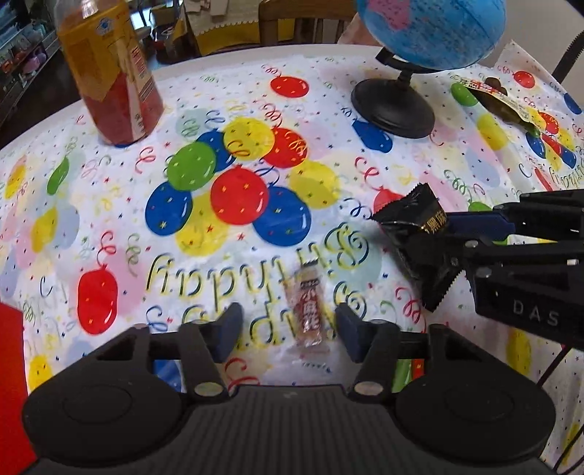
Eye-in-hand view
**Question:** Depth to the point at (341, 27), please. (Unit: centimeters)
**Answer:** 53.1 cm

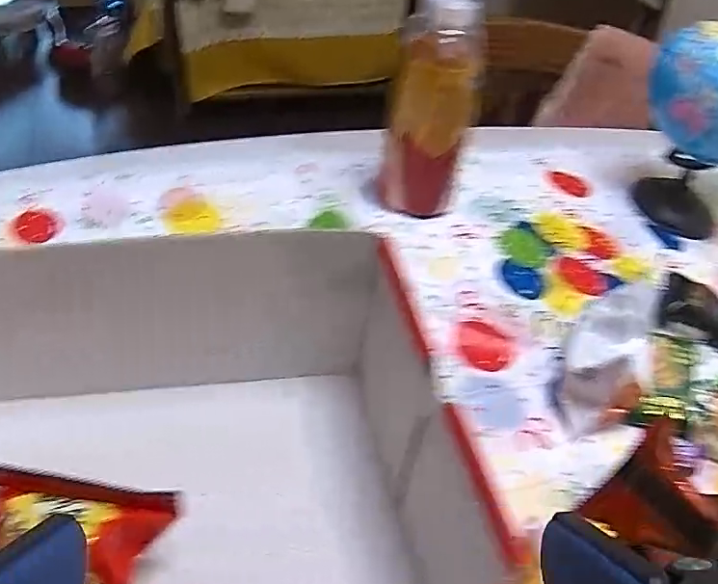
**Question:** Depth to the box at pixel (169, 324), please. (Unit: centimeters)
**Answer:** 41.0 cm

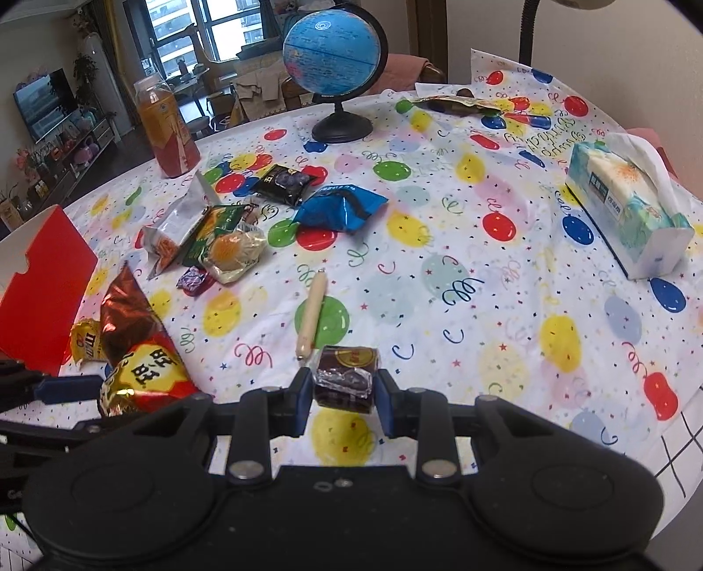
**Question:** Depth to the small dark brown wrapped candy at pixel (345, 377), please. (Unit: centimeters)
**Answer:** 14.1 cm

